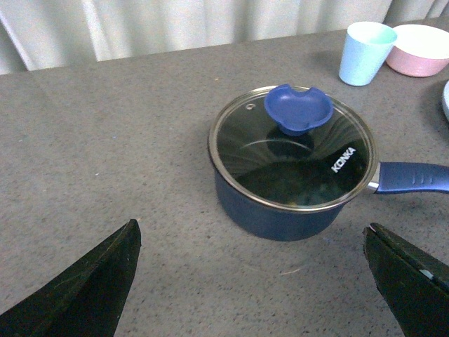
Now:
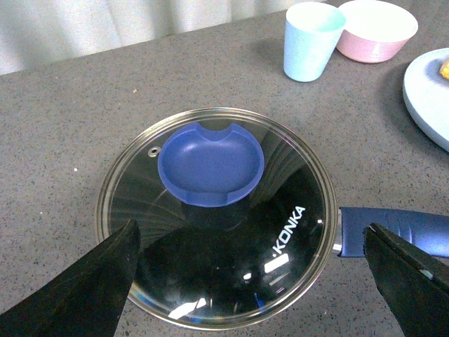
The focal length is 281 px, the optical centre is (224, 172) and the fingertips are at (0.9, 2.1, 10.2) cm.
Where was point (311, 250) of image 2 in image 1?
[358, 177]
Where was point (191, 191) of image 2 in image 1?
[285, 119]
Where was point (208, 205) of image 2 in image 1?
[296, 128]
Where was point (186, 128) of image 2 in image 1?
[281, 86]
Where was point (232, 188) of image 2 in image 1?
[312, 121]
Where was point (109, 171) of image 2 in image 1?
[215, 118]
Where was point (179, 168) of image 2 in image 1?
[277, 108]
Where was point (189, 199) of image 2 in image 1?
[285, 123]
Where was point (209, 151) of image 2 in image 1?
[296, 102]
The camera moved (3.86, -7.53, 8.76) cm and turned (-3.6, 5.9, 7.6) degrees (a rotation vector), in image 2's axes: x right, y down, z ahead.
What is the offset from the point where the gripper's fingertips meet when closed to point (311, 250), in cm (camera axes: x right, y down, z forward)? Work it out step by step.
Same point in image 1: (358, 177)
Lens distortion: small
Corrected for the turn = (358, 177) rotated by (3.6, -5.9, -7.6) degrees = (323, 144)
Shift in y = 144 − 250 = -106 px
Pixels from centre = 144 − 172 = -28 px
Depth = (focal length × move down − pixels from centre × move ahead) ÷ shift = (281 × (-7.53) − (-28) × 8.76) ÷ (-106) = (-2115.93 − (-245.28)) ÷ (-106) = -1870.65 ÷ (-106) = 17.6 cm
Right of the camera = (x − centre x) × depth ÷ focal length = (311 − 224) × 17.6 ÷ 281 = 5.4 cm
Down from the camera = (y − centre y) × depth ÷ focal length = (250 − 172) × 17.6 ÷ 281 = 4.9 cm
From the fingertips = (right, down, depth) − fingertips = (5.4, 4.9, 17.6) − (0.9, 2.1, 10.2) = (4.5, 2.8, 7.4) cm
Between the fingers? no
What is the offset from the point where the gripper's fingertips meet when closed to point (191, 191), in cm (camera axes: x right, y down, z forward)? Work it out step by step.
Same point in image 1: (285, 119)
Lens distortion: small
Corrected for the turn = (285, 119) rotated by (3.6, -5.9, -7.6) degrees = (247, 96)
Shift in y = 96 − 191 = -95 px
Pixels from centre = 96 − 172 = -76 px
Depth = (focal length × move down − pixels from centre × move ahead) ÷ shift = (281 × (-7.53) − (-76) × 8.76) ÷ (-95) = (-2115.93 − (-665.76)) ÷ (-95) = -1450.17 ÷ (-95) = 15.3 cm
Right of the camera = (x − centre x) × depth ÷ focal length = (191 − 224) × 15.3 ÷ 281 = -1.8 cm
Down from the camera = (y − centre y) × depth ÷ focal length = (191 − 172) × 15.3 ÷ 281 = 1.0 cm
From the fingertips = (right, down, depth) − fingertips = (-1.8, 1.0, 15.3) − (0.9, 2.1, 10.2) = (-2.7, -1.1, 5.1) cm
Between the fingers? no
